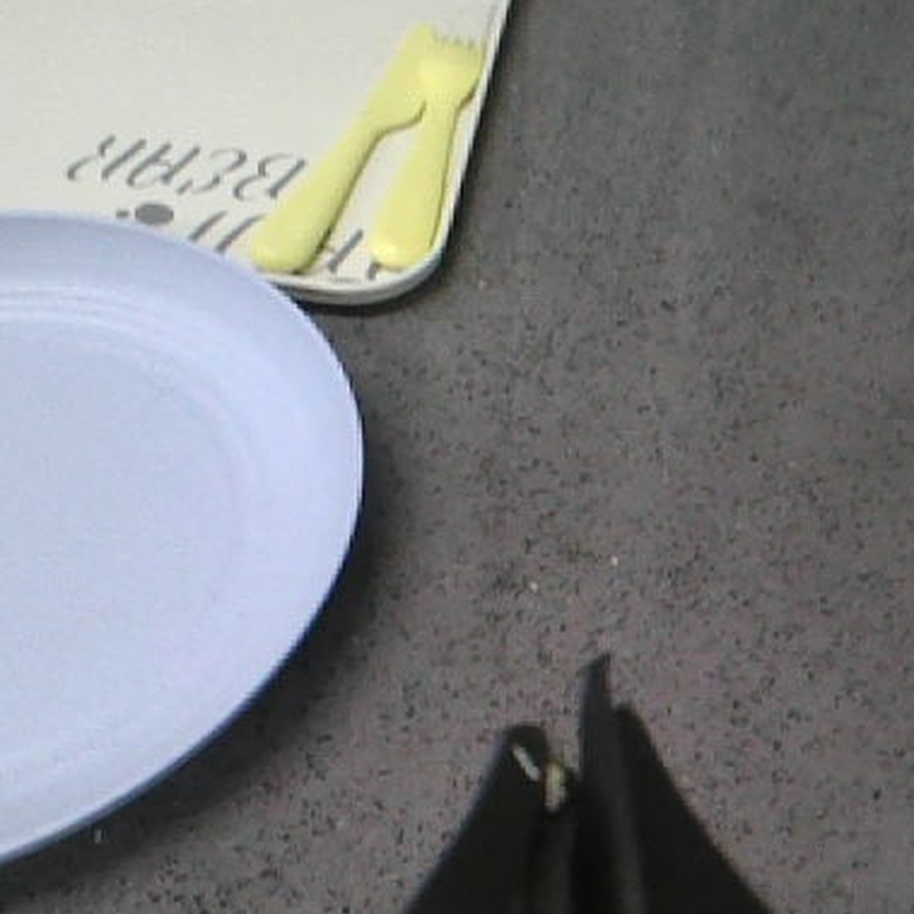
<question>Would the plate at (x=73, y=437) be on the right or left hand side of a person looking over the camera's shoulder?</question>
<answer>left</answer>
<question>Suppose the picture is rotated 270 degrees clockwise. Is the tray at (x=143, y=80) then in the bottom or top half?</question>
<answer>bottom</answer>
